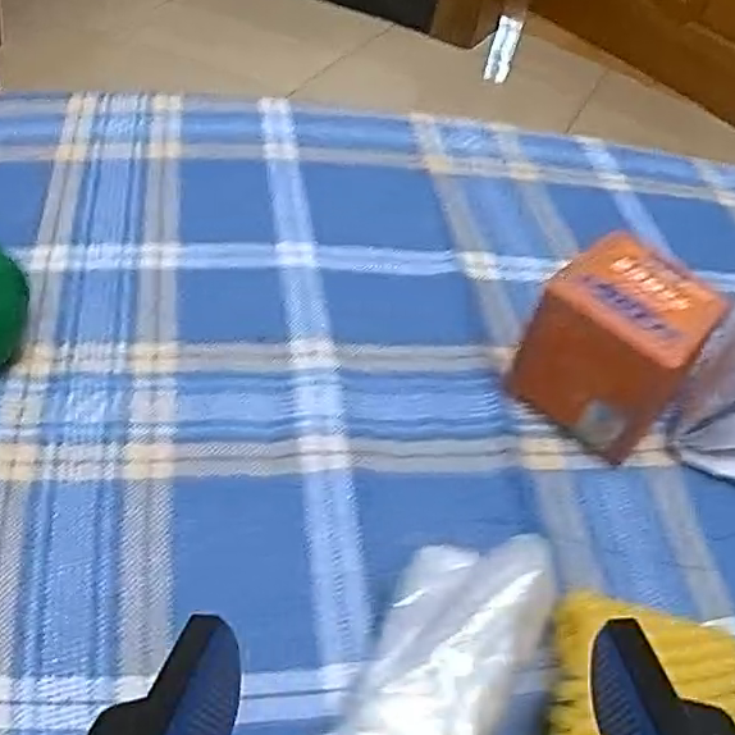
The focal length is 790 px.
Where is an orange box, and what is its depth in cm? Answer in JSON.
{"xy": [615, 332], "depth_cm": 20.8}
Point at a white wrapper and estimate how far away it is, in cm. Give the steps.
Pixel: (466, 621)
Edge pixels: (374, 650), (504, 709)
Apparent size = sqrt((504 - 374)^2 + (709 - 650)^2) = 143 px
Actual size: about 3.0 cm
Depth = focal length * actual size / apparent size = 790 * 3.0 / 143 = 16.6 cm
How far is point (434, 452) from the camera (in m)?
0.22
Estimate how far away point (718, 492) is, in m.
0.24
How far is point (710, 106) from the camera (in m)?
1.80
